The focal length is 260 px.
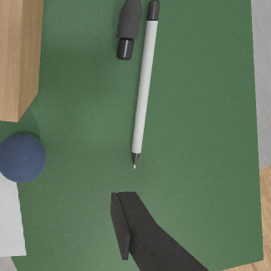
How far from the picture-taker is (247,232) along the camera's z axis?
0.279 m

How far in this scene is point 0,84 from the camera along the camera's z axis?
0.098 meters

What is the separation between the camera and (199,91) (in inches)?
8.77

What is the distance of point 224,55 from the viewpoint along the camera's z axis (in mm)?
219
